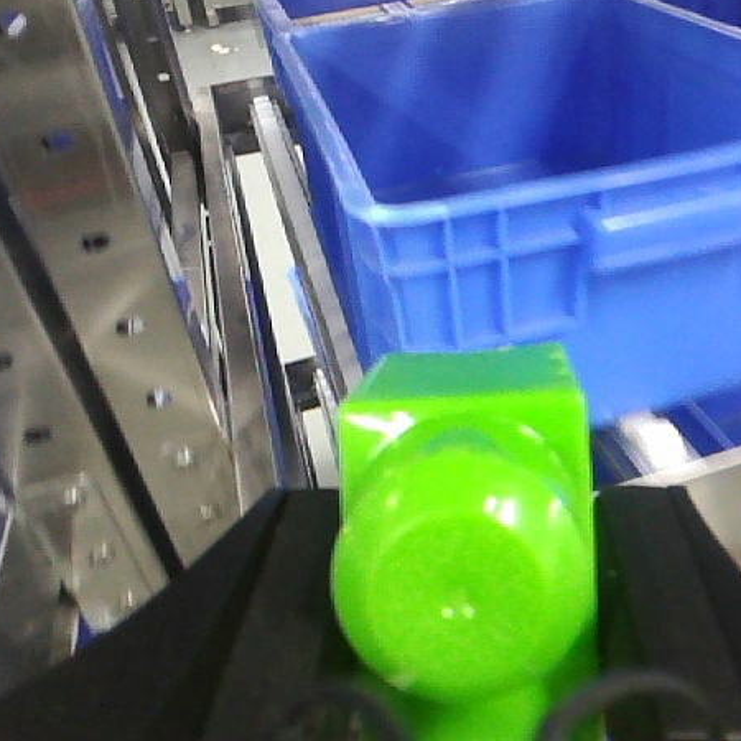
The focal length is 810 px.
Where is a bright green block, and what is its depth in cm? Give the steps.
Location: (466, 559)
Opposite edges: (336, 549), (591, 541)
Span in the image = sqrt((591 - 336)^2 + (549 - 541)^2) = 255 px
Real span ≈ 2.8 cm
Depth = focal length * real span / span in the image = 810 * 2.8 / 255 = 8.9 cm
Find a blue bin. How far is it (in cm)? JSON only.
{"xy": [631, 180], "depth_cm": 38.4}
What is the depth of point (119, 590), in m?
0.477
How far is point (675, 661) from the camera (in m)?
0.077
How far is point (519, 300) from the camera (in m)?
0.403
